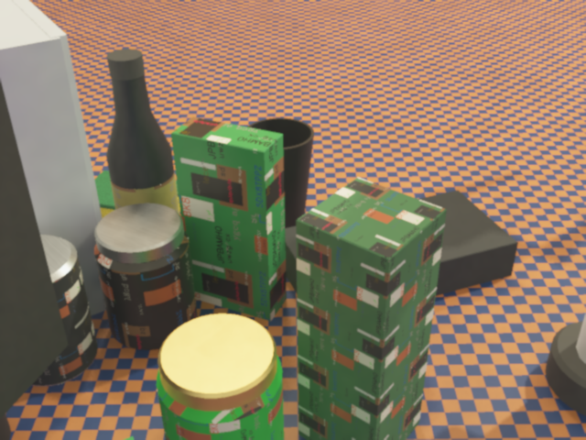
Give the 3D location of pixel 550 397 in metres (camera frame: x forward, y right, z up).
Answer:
(0.573, 0.212, -0.145)

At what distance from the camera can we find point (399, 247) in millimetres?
408

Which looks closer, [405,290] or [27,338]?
[405,290]

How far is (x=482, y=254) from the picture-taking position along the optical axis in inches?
26.57

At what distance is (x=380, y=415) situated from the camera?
0.474 metres

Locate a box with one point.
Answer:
[233, 214]

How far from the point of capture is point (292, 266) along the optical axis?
681 millimetres

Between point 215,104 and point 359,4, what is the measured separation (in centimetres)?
58.3

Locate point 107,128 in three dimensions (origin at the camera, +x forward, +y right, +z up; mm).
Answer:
(1007, -267, 131)

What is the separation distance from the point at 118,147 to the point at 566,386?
0.427 meters

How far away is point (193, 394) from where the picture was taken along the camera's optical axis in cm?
40.6

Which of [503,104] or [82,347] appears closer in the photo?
[82,347]

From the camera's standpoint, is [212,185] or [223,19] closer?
[212,185]

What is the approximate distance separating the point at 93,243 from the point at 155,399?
152 millimetres

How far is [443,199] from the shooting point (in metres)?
0.753

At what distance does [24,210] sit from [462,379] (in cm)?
37.5

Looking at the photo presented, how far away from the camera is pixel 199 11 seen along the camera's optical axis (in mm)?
1479

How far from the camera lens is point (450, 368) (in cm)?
60.2
